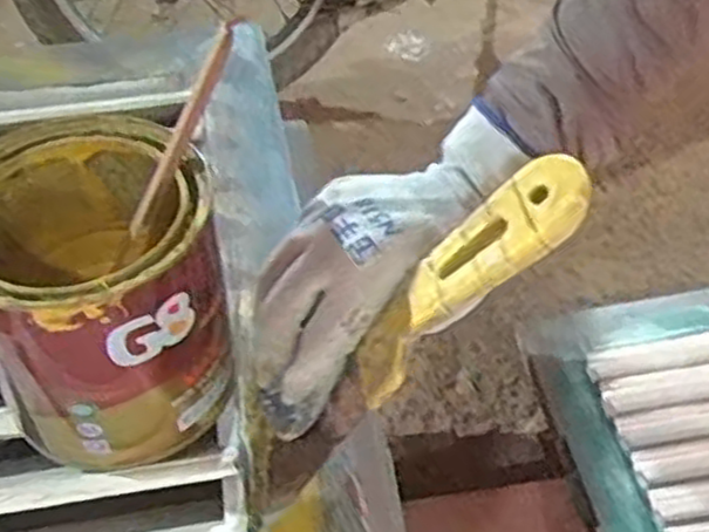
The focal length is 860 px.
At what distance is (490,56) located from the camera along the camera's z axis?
1.477 m

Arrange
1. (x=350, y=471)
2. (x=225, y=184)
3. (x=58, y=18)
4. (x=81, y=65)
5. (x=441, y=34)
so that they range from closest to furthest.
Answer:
(x=350, y=471)
(x=225, y=184)
(x=81, y=65)
(x=58, y=18)
(x=441, y=34)

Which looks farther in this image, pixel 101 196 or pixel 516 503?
pixel 516 503

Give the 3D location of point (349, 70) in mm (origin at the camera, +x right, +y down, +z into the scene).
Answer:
(-8, -324, 1438)

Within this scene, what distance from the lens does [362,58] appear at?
147.3cm

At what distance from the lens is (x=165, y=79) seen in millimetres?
619

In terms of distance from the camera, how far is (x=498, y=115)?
1.244ft

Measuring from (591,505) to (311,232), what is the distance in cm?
53.5

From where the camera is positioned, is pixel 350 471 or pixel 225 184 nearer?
pixel 350 471

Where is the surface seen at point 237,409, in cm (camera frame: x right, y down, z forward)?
(-5.8, 7.1, 42.4)

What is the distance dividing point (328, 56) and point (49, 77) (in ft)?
2.788

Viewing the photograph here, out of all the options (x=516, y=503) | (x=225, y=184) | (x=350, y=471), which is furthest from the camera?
(x=516, y=503)

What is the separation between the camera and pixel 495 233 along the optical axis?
13.35 inches

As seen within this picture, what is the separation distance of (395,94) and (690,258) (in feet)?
1.750

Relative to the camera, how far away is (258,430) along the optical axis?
1.357ft

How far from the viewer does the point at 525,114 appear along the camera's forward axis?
371 millimetres

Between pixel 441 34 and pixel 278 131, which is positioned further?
pixel 441 34

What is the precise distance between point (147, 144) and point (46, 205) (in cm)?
6.9

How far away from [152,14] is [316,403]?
1.215m

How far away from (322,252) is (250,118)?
0.235m

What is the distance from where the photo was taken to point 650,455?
833mm

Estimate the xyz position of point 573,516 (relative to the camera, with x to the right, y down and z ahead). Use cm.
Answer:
(20.7, 23.6, 82.3)

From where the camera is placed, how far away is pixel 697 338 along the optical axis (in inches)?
36.42
